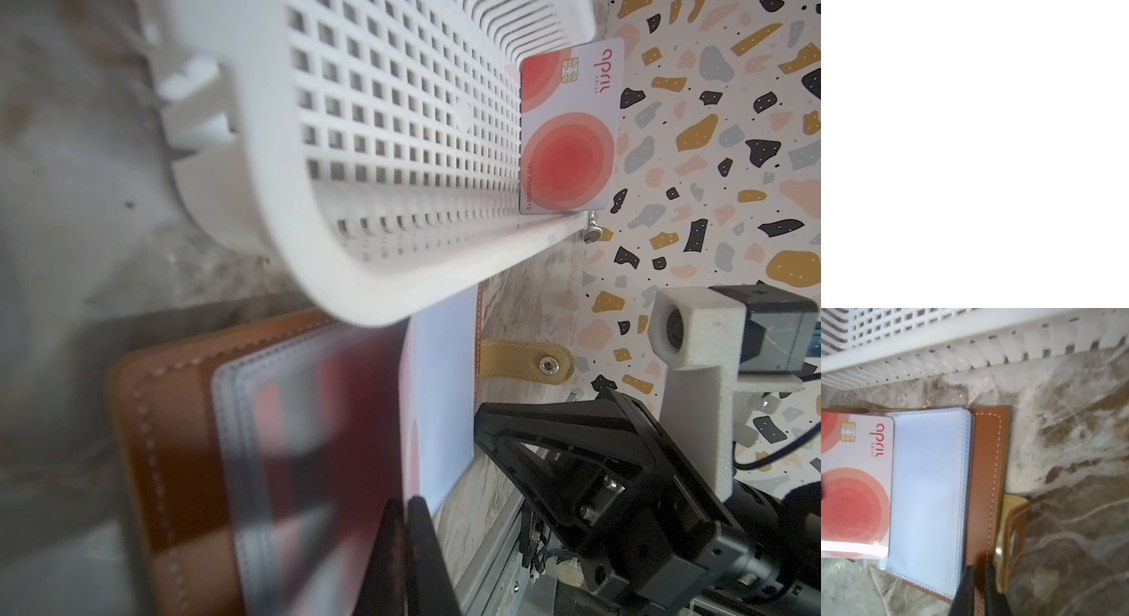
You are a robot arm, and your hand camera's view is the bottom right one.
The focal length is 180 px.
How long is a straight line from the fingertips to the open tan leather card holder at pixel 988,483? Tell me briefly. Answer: 45 mm in a straight line.
